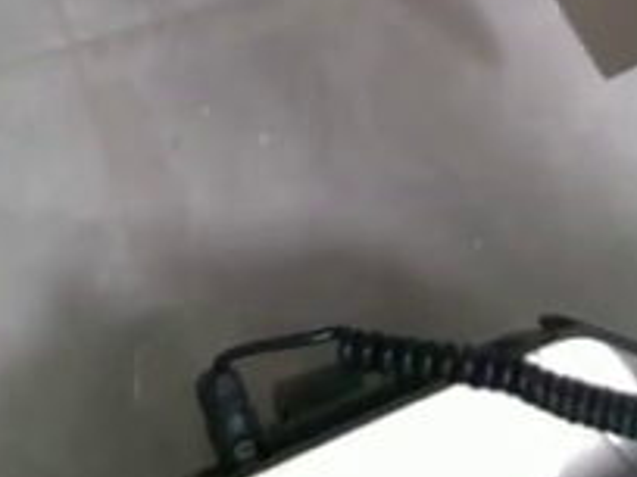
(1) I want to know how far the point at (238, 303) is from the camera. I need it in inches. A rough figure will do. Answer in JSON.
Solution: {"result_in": 29}
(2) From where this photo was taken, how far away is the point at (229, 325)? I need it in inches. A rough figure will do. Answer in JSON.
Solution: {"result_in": 29}
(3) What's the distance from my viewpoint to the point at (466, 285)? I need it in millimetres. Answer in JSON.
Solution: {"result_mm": 779}
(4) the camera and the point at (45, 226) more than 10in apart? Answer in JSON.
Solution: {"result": true}
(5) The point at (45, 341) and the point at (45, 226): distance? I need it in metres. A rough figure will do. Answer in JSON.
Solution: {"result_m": 0.08}
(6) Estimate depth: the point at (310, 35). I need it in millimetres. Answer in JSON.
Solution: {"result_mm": 761}
